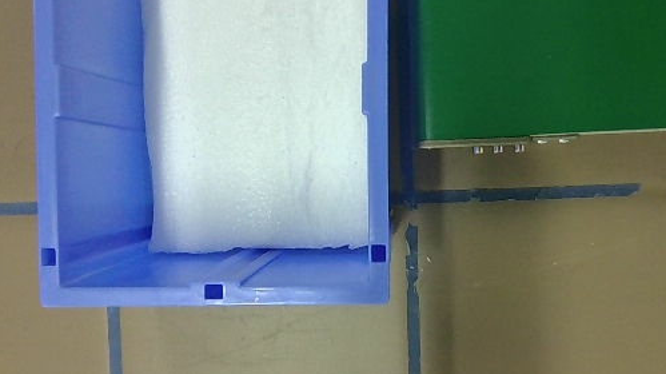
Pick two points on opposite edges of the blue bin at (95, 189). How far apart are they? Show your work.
Real size ≈ 20.1 cm
Opposite edges: (36, 87), (385, 86)
Apparent size = √((385 − 36)² + (87 − 86)²) = 349 px
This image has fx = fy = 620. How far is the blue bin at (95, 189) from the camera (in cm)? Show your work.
Depth = focal length × real size ÷ apparent size = 620 × 20.1 ÷ 349 = 35.7 cm
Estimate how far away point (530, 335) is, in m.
0.500
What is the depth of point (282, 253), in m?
0.458
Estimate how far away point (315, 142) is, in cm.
45.7
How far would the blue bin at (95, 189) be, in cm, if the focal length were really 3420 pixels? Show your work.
Depth = focal length × real size ÷ apparent size = 3420 × 20.1 ÷ 349 = 197.0 cm
